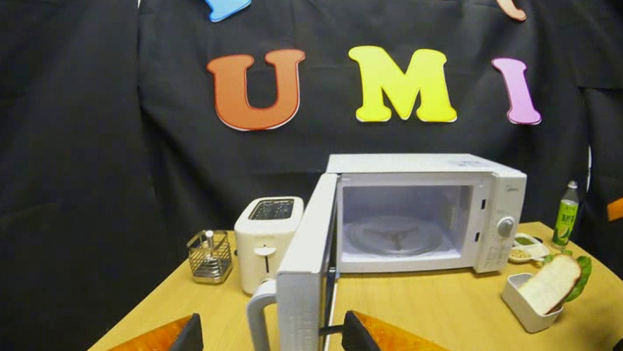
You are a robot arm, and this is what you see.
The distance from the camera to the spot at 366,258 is 54.4 centimetres.
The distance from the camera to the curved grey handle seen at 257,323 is 20.6 centimetres.
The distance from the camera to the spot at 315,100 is 83.0 centimetres.
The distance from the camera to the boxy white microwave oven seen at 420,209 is 66.2 centimetres.
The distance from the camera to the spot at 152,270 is 77.2 centimetres.
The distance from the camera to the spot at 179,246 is 86.5 centimetres.
